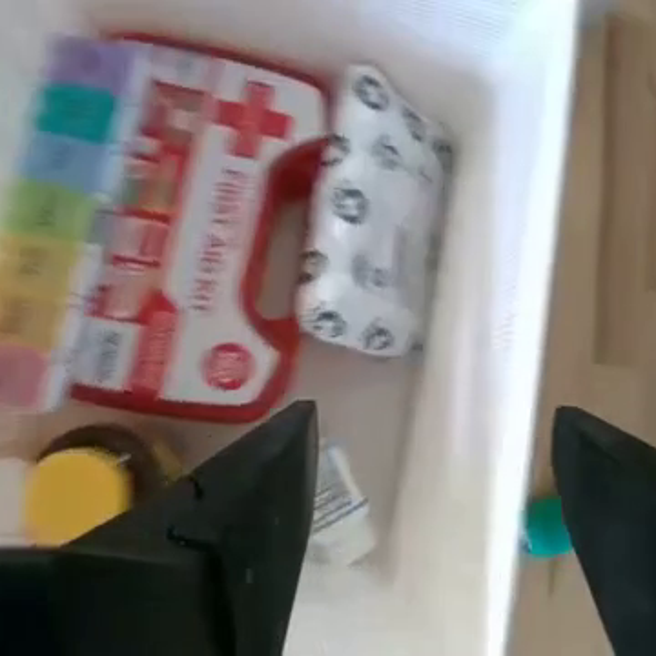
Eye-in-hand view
Query: Hey, the gripper's getting a bit close to the rainbow pill organizer at [33, 217] — which way should it scoot sideways to back off?
Result: right
Query: In the camera's frame, what displacement brings the yellow cap at [79, 492] to where the white printed packet at [378, 208] is? Give left/right, up/down and forward/back. Measure in millimetres. Roughly is fine. Use signs: + is right and down and forward.
Result: (147, -162, 96)
Query: Tell me: which way should the gripper move sideways to line up with the red first-aid pouch, left or right?
Result: left
